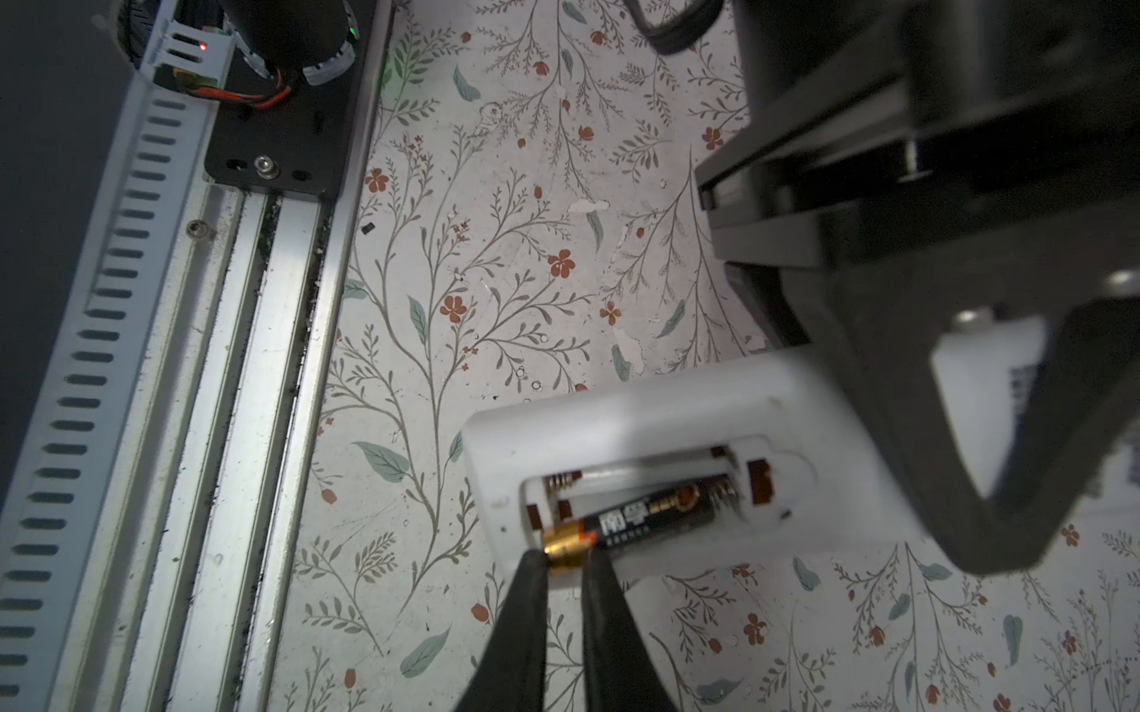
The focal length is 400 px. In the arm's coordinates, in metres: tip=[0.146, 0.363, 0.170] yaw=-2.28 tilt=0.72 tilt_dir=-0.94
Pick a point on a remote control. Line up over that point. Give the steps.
Remote control: at (616, 418)
Spot straight below the gripper: (561, 572)
Error right in the picture ≈ 0.011 m
Error up in the picture ≈ 0.033 m
Picture right, in the arm's axes = (cos(yaw), sin(yaw)) = (cos(-2.28), sin(-2.28)) = (-0.651, -0.759)
Picture up, in the arm's axes = (-sin(yaw), cos(yaw)) = (0.759, -0.651)
Move = error right × picture right + error up × picture up = 0.011 × (-0.651, -0.759) + 0.033 × (0.759, -0.651) = (0.018, -0.030) m
New position = tip + move = (0.146, 0.363) + (0.018, -0.030) = (0.164, 0.333) m
Length of the move = √(0.018² + (-0.030)²) = 0.035 m
Lined up before moving (within 0.02 m)? 0.035 ≥ 0.02, so no
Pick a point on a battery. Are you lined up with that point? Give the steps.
Battery: at (654, 515)
Spot straight below the gripper: (561, 572)
Error right in the picture ≈ 0.021 m
Error up in the picture ≈ 0.012 m
Picture right, in the arm's axes = (cos(yaw), sin(yaw)) = (cos(-2.28), sin(-2.28)) = (-0.651, -0.759)
Picture up, in the arm's axes = (-sin(yaw), cos(yaw)) = (0.759, -0.651)
Move = error right × picture right + error up × picture up = 0.021 × (-0.651, -0.759) + 0.012 × (0.759, -0.651) = (-0.005, -0.024) m
New position = tip + move = (0.146, 0.363) + (-0.005, -0.024) = (0.141, 0.339) m
Length of the move = √((-0.005)² + (-0.024)²) = 0.025 m
Lined up (within 0.02 m)? 0.025 ≥ 0.02, so no
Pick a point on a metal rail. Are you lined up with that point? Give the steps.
Metal rail: at (272, 307)
Spot straight below the gripper: (561, 572)
Error right in the picture ≈ -0.141 m
Error up in the picture ≈ 0.100 m
Picture right, in the arm's axes = (cos(yaw), sin(yaw)) = (cos(-2.28), sin(-2.28)) = (-0.651, -0.759)
Picture up, in the arm's axes = (-sin(yaw), cos(yaw)) = (0.759, -0.651)
Move = error right × picture right + error up × picture up = -0.141 × (-0.651, -0.759) + 0.100 × (0.759, -0.651) = (0.168, 0.042) m
New position = tip + move = (0.146, 0.363) + (0.168, 0.042) = (0.314, 0.405) m
Length of the move = √(0.168² + 0.042²) = 0.173 m
Lined up (within 0.02 m)? 0.173 ≥ 0.02, so no
